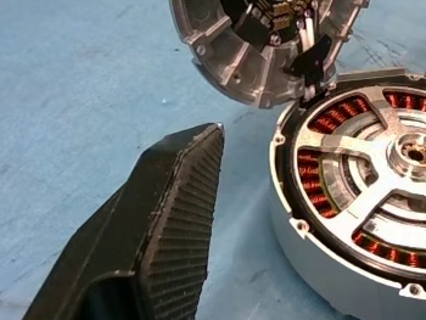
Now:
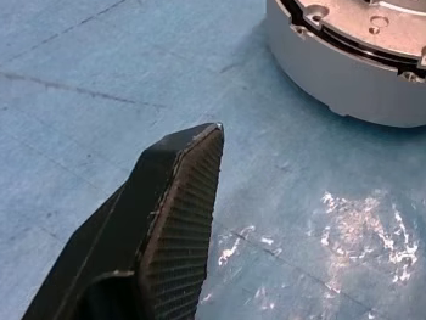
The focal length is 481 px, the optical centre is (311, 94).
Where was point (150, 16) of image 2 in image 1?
hidden
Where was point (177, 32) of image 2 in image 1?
hidden
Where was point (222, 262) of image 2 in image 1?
out of view
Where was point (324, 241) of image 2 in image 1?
out of view
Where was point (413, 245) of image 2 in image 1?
out of view
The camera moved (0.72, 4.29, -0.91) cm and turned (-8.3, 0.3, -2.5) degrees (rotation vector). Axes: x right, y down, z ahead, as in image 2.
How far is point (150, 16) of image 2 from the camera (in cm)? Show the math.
In image 1: hidden, so can't triangulate
Estimated depth ≈ 17.5 cm
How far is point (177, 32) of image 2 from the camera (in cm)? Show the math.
In image 1: hidden, so can't triangulate
Estimated depth ≈ 17.0 cm
